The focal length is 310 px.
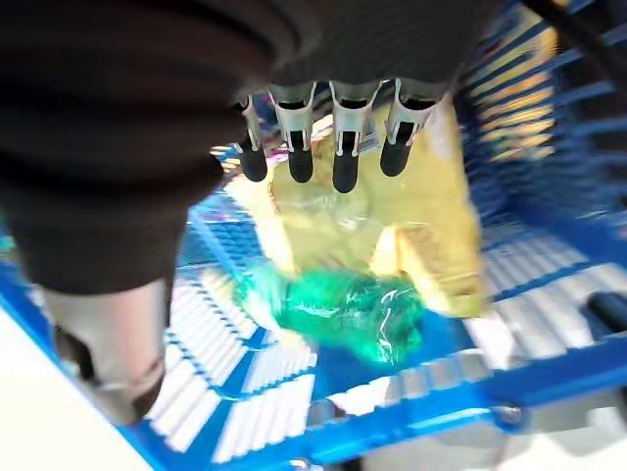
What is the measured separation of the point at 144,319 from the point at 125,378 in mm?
22

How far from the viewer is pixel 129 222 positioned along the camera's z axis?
0.202 ft

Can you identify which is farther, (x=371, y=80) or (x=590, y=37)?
(x=590, y=37)

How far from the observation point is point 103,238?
6.2cm

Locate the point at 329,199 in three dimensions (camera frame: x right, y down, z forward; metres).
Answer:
(0.022, -0.036, 0.217)

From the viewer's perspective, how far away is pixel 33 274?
65 mm

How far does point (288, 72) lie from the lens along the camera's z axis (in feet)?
0.24

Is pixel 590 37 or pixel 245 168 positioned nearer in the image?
pixel 590 37

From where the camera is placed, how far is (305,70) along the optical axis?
0.235 ft

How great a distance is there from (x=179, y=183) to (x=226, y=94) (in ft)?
0.07

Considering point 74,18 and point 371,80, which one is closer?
point 74,18

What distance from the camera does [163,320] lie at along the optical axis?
0.09m

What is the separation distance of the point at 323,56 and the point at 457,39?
0.095ft

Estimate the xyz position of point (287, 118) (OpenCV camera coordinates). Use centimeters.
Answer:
(-0.5, -6.2, 14.6)

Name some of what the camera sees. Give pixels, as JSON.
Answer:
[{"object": "green snack", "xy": [342, 310]}]

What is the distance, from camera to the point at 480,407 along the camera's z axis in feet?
0.48

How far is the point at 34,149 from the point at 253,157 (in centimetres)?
13.3

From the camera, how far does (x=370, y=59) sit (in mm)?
69
